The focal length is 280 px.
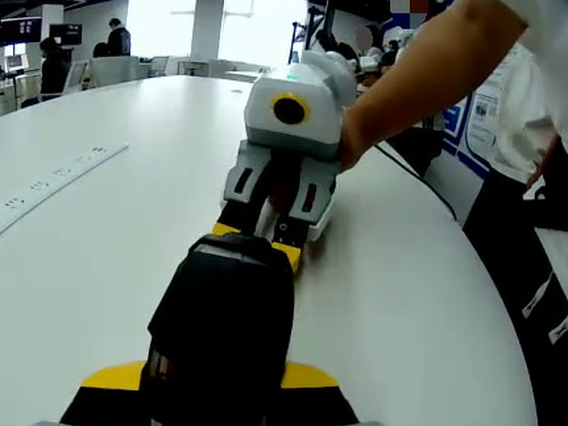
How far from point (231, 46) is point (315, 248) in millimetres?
5629

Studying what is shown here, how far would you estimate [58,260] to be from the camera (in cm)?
15.5

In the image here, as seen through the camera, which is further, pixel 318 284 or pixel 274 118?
pixel 318 284

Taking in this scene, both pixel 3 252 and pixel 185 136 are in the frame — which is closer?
pixel 3 252

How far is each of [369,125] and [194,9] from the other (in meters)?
5.99

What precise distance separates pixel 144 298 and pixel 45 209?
161 mm

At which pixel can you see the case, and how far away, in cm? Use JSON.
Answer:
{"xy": [222, 325], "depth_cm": 7.3}

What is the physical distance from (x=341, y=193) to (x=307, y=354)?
262mm

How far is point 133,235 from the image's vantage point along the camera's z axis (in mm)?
204

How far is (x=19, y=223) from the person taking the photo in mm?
170

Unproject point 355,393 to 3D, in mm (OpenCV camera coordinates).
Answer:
(49, 105, 138)

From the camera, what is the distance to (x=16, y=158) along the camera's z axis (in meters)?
0.27

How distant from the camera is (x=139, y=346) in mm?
126

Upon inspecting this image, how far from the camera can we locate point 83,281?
14.9cm

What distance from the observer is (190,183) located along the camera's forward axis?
0.986 ft

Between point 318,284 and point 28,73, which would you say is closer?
point 318,284

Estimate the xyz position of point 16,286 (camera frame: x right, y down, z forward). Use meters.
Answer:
(-0.182, 0.049, 0.120)

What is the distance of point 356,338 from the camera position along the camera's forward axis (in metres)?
0.17
